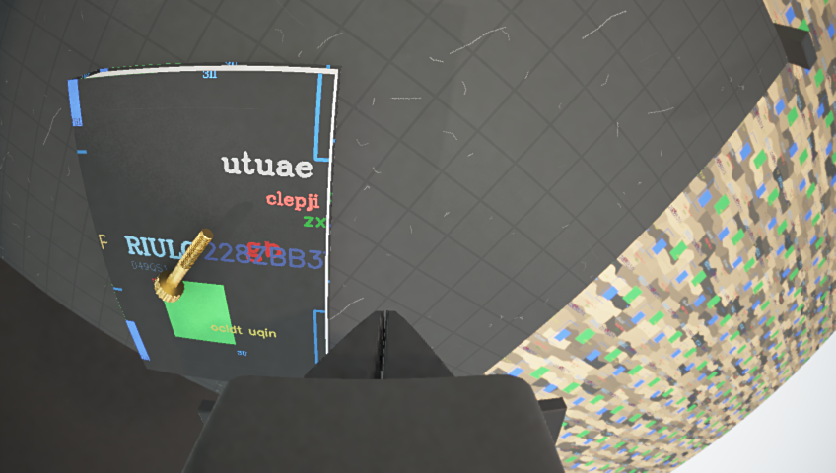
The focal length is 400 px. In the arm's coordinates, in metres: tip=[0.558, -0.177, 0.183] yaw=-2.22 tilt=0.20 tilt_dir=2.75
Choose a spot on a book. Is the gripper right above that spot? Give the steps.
Book: at (226, 184)
Where the gripper would land: (382, 224)
Offset right in the picture ~ -0.081 m
Offset up in the picture ~ 0.048 m
Picture right, in the arm's axes = (cos(yaw), sin(yaw)) = (cos(-2.22), sin(-2.22)) = (-0.605, -0.797)
Picture up, in the arm's axes = (-sin(yaw), cos(yaw)) = (0.797, -0.605)
Move = offset right * picture right + offset up * picture up = -0.081 * (-0.605, -0.797) + 0.048 * (0.797, -0.605) = (0.087, 0.036) m
Target = tip + move = (0.558, -0.177) + (0.087, 0.036) = (0.645, -0.141) m
Distance to move = sqrt(0.087**2 + 0.036**2) = 0.094 m
Lined up (within 0.02 m)? 0.094 >= 0.02, so no
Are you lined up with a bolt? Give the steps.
Bolt: at (172, 281)
Where the gripper would land: (382, 224)
Offset right in the picture ~ -0.128 m
Offset up in the picture ~ -0.005 m
Picture right, in the arm's axes = (cos(yaw), sin(yaw)) = (cos(-2.22), sin(-2.22)) = (-0.605, -0.797)
Picture up, in the arm's axes = (-sin(yaw), cos(yaw)) = (0.797, -0.605)
Move = offset right * picture right + offset up * picture up = -0.128 * (-0.605, -0.797) + (-0.005) * (0.797, -0.605) = (0.073, 0.105) m
Target = tip + move = (0.558, -0.177) + (0.073, 0.105) = (0.631, -0.072) m
Distance to move = sqrt(0.073**2 + 0.105**2) = 0.128 m
Lined up (within 0.02 m)? 0.128 >= 0.02, so no
